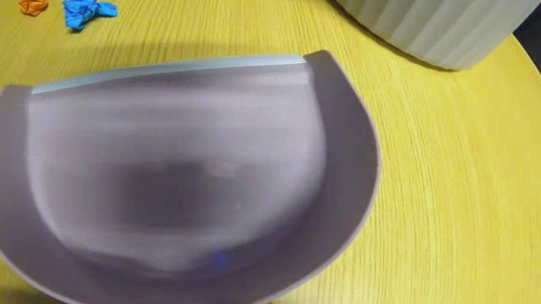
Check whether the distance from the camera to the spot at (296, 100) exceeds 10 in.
no
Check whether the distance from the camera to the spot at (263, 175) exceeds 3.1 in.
yes
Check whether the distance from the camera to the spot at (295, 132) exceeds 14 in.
no
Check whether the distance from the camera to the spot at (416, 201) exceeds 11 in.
no
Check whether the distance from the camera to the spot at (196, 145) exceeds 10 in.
no
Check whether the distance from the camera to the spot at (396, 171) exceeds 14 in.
no
